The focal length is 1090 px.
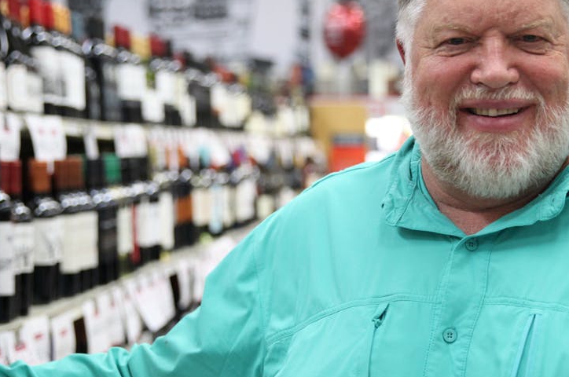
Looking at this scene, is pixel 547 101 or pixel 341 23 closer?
pixel 547 101

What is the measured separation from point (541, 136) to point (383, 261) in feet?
1.02

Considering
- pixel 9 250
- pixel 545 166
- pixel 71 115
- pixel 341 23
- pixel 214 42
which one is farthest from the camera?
pixel 214 42

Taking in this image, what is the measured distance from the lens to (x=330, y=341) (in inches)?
65.6

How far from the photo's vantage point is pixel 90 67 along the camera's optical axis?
3.33 meters

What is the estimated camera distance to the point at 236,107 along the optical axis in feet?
17.9

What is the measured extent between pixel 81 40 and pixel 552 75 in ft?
6.15

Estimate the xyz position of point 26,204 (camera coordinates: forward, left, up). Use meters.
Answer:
(2.69, 0.63, -0.04)

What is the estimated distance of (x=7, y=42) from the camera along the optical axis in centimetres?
276

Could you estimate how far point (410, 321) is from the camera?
63.9 inches

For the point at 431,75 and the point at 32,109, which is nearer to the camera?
the point at 431,75

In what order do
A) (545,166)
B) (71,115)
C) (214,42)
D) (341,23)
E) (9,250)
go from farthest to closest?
(214,42) → (341,23) → (71,115) → (9,250) → (545,166)

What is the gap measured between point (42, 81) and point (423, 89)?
4.61 ft

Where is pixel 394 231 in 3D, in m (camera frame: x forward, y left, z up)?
(1.74, -0.18, -0.07)

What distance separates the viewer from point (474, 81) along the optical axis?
1668 millimetres

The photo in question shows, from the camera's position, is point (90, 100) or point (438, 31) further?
point (90, 100)

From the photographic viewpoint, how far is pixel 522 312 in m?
1.56

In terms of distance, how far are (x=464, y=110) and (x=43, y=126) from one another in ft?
4.39

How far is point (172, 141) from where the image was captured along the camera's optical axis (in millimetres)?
4070

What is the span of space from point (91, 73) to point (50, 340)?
102 cm

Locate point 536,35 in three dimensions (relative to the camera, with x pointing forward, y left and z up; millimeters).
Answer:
(1657, -383, 232)

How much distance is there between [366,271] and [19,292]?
3.58 ft

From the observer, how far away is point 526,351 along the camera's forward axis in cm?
152
